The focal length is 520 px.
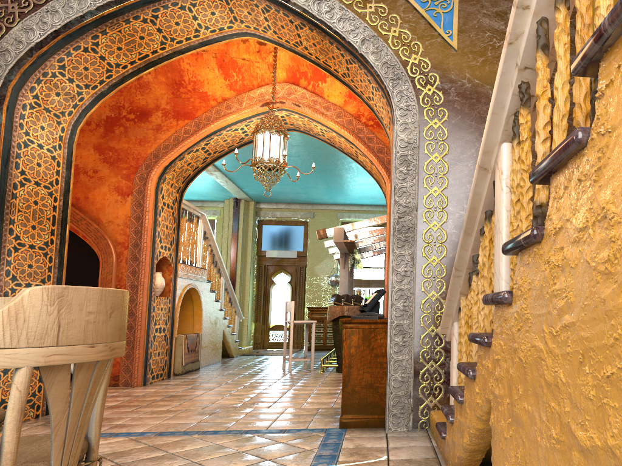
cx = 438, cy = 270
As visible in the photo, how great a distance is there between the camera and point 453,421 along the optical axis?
342cm

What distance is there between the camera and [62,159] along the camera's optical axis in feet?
18.6

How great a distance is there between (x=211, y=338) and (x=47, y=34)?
23.6 ft

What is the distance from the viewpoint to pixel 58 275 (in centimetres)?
564

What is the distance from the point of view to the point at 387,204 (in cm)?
908

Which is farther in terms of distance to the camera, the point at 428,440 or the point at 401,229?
the point at 401,229

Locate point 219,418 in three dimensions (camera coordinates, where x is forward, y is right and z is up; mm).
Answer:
(5388, -2225, -1546)

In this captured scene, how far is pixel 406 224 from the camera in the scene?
4968mm

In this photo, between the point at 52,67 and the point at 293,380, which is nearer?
the point at 52,67

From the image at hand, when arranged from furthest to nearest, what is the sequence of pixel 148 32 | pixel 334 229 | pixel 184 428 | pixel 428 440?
pixel 334 229
pixel 148 32
pixel 184 428
pixel 428 440

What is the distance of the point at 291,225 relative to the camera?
1590cm

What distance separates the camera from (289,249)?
1588cm

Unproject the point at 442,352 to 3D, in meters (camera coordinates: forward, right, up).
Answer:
(5.00, 0.08, -0.80)

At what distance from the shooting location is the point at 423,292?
503 centimetres

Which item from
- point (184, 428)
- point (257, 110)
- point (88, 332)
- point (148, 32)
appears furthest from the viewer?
point (257, 110)

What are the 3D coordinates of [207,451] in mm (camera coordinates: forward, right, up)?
(4091, -1781, -1438)

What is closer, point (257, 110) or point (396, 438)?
point (396, 438)

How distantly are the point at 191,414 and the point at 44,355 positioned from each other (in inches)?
185

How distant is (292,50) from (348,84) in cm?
80

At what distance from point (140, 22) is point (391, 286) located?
3.78 m

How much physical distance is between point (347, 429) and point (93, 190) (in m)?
5.95

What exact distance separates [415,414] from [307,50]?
424 centimetres

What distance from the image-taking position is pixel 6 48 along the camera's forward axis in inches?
185
